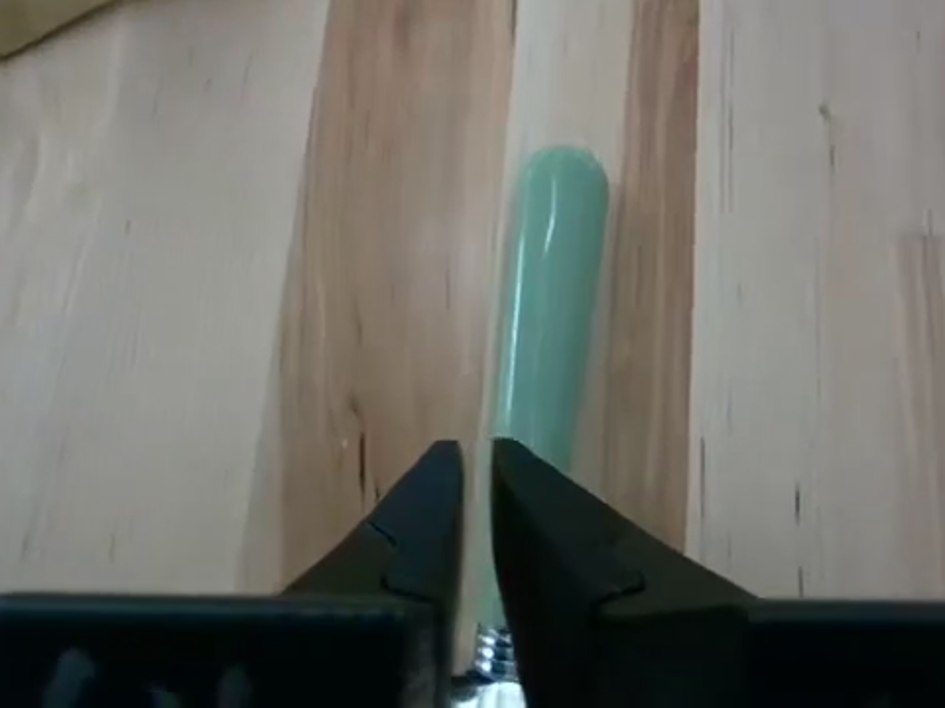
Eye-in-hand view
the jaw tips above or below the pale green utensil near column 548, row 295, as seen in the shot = below
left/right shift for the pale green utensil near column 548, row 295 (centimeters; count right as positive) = 1.5
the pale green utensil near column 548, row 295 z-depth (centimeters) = 13.1
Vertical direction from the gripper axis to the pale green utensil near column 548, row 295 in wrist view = up
